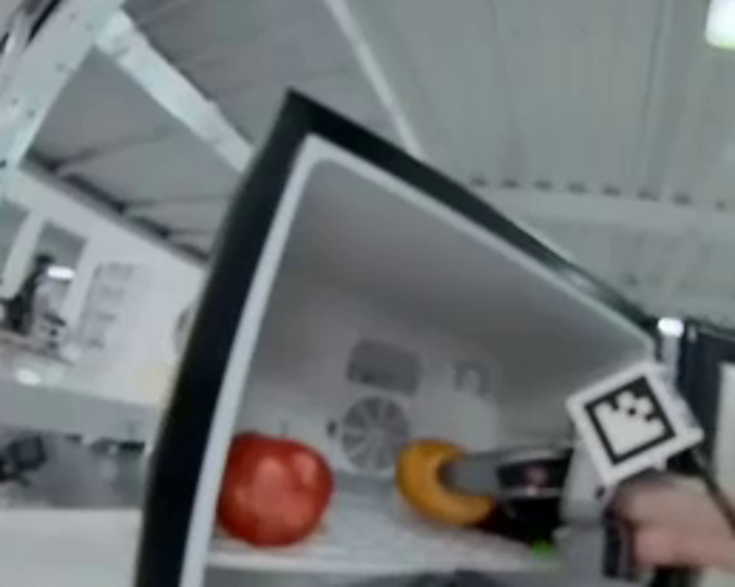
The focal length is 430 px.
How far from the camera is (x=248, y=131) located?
1336mm

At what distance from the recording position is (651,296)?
3.533 m

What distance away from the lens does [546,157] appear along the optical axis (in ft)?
8.130

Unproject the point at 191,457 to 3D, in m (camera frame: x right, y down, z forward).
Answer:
(-0.082, 0.073, 0.183)

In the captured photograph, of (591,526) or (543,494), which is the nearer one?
(591,526)

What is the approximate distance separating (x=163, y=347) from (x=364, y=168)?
439.2cm

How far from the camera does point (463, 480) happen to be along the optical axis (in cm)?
29.7

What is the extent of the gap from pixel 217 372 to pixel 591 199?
2951 mm

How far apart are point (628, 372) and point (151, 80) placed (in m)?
0.611

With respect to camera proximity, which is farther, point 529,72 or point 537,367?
point 529,72

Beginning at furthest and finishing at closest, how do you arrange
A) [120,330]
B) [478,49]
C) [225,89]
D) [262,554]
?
[120,330], [478,49], [225,89], [262,554]

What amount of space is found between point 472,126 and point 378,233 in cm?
241.9

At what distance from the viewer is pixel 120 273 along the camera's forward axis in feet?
13.565

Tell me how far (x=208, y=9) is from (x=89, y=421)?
0.893m

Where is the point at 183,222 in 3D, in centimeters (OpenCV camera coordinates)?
(-44.3, -17.5, 102.0)

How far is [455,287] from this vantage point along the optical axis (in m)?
0.369

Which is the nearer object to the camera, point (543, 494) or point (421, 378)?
point (543, 494)

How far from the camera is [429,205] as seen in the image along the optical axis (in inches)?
10.45

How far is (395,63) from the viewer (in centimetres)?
208.3

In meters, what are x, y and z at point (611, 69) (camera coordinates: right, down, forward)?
(1.098, -1.101, 1.729)

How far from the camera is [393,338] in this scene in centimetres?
47.4

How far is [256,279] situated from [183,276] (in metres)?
4.469

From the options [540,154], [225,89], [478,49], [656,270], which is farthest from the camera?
[656,270]
